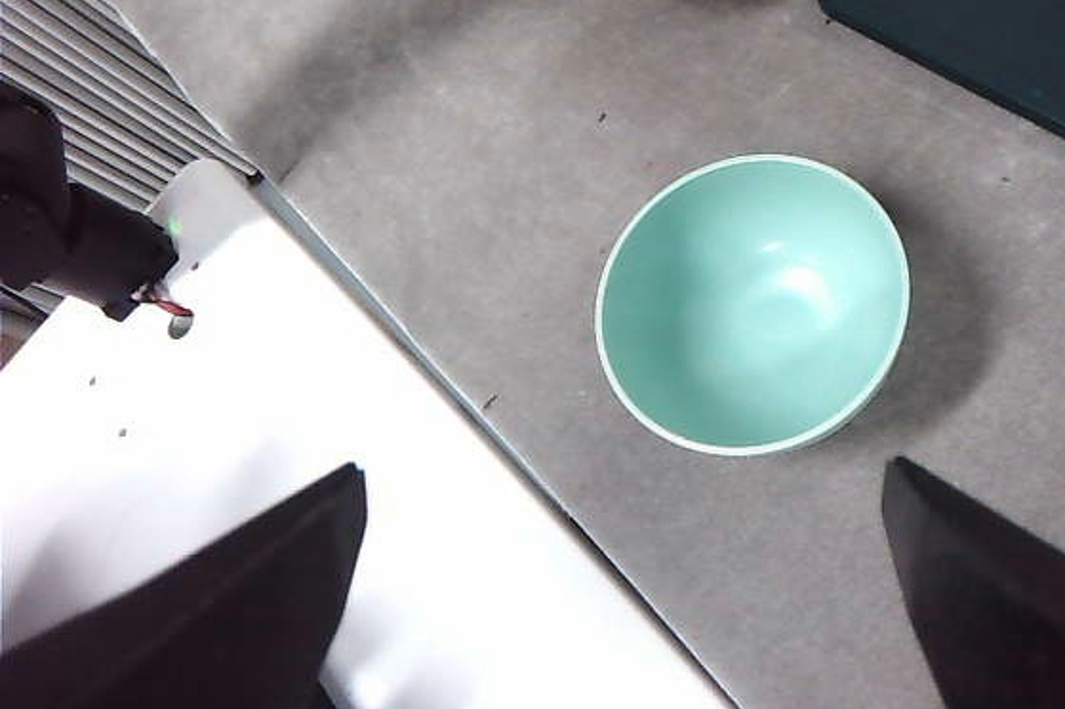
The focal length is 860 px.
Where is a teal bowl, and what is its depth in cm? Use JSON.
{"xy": [755, 288], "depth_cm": 37.4}
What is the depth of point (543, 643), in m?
0.357
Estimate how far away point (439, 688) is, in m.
0.367
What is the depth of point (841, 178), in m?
0.322
